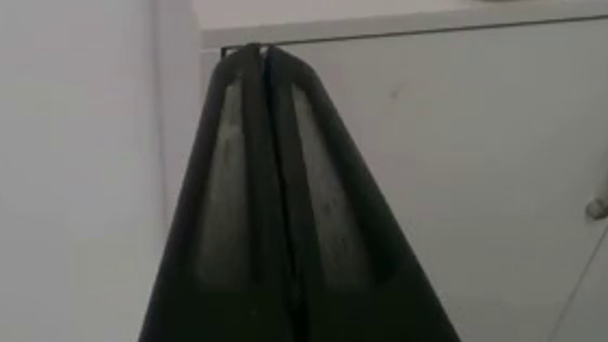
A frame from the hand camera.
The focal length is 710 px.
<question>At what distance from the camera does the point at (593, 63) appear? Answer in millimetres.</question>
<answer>313 mm</answer>
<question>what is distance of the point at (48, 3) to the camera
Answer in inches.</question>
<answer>18.8 in</answer>
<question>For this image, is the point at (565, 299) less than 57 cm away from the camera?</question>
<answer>yep</answer>
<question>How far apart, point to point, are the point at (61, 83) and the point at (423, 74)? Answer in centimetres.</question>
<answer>33.4 cm</answer>
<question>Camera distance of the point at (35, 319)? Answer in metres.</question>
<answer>0.696 m</answer>
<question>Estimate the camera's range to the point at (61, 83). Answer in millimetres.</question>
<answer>523 mm</answer>
